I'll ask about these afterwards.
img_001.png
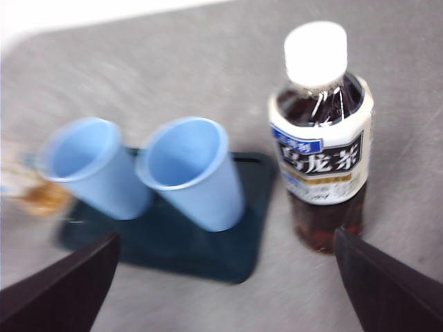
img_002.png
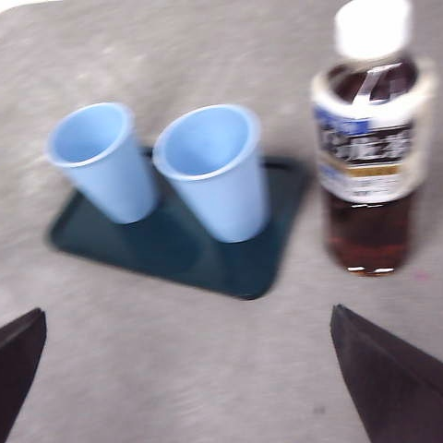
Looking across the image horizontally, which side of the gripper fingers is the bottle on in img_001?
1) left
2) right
2
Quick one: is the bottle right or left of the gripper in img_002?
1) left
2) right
2
